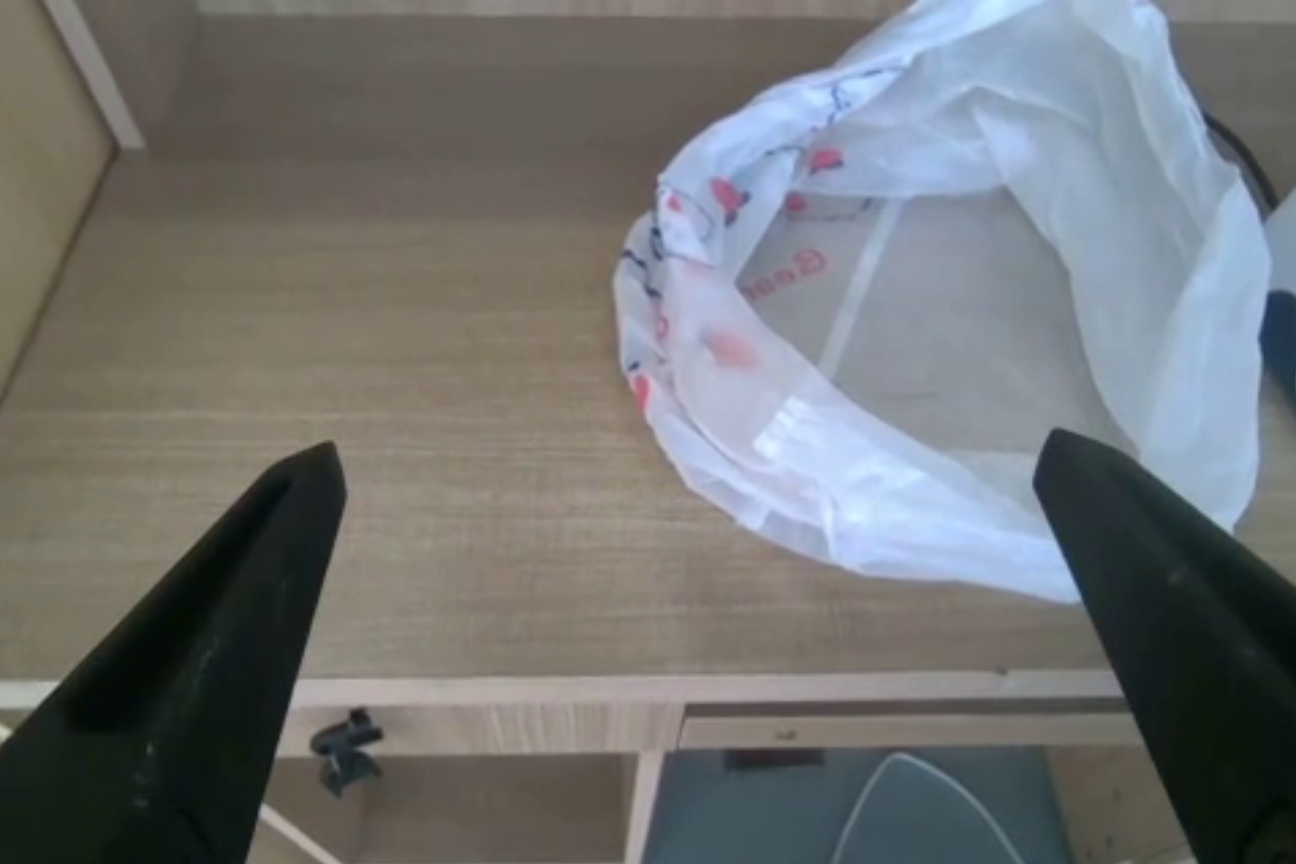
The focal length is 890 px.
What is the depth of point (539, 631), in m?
0.35
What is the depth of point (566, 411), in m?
0.41
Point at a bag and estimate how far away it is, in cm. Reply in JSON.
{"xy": [944, 267], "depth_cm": 45.9}
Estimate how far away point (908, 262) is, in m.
0.46
